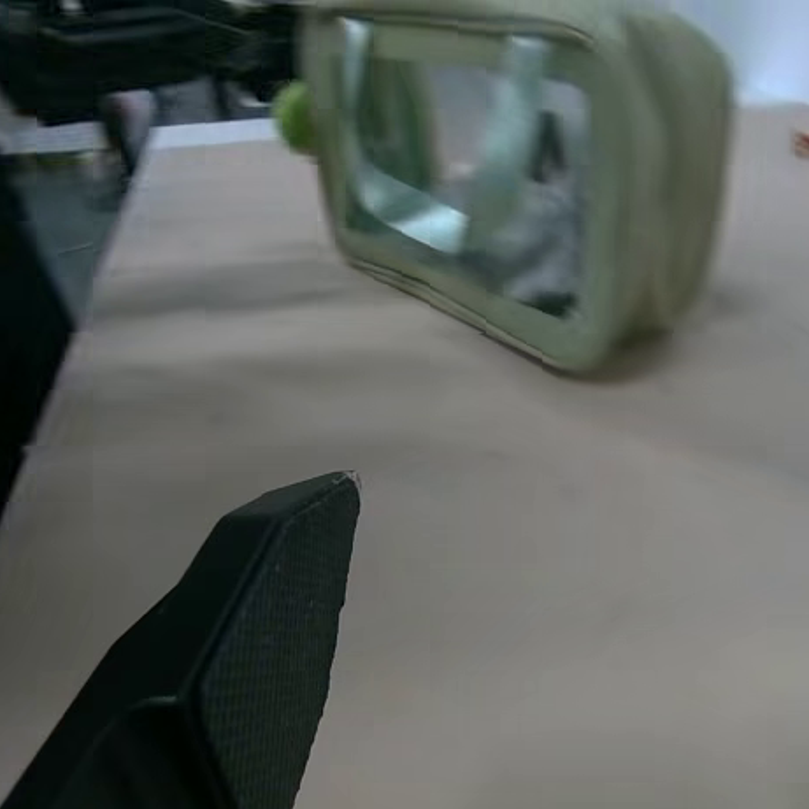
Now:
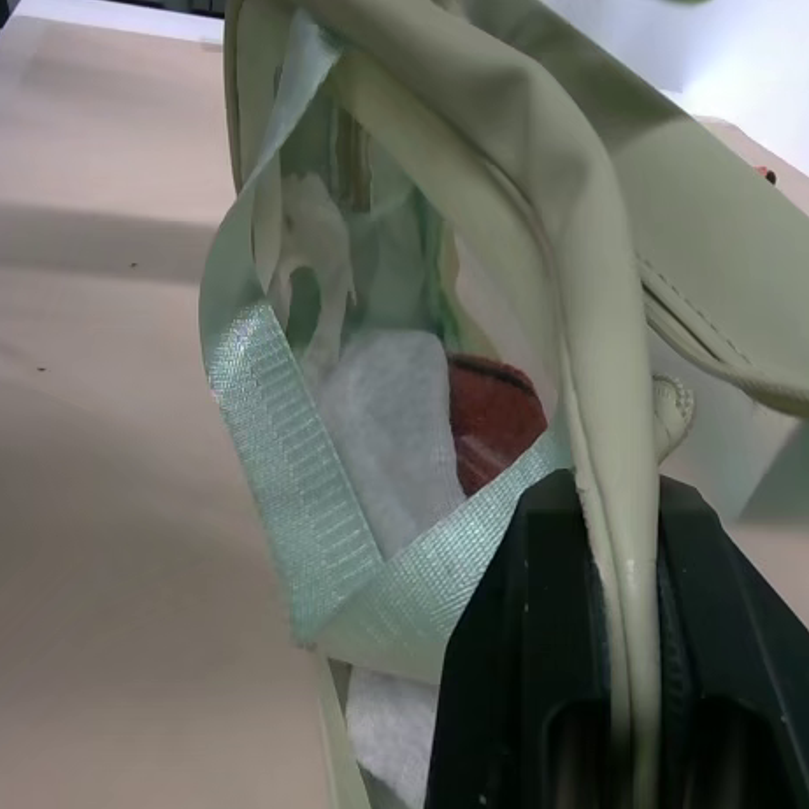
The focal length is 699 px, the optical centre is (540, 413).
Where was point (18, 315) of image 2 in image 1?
[186, 375]
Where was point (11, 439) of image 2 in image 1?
[194, 472]
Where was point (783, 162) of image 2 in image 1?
out of view
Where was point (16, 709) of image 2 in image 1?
hidden
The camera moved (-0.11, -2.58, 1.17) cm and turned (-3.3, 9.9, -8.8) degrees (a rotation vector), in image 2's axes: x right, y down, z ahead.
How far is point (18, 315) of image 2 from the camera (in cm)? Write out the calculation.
Match in image 1: (186, 375)
Lens distortion: too large to triangulate
Depth ≈ 29.2 cm
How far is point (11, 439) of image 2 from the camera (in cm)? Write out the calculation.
Match in image 1: (194, 472)
Lens distortion: too large to triangulate
Depth ≈ 24.2 cm
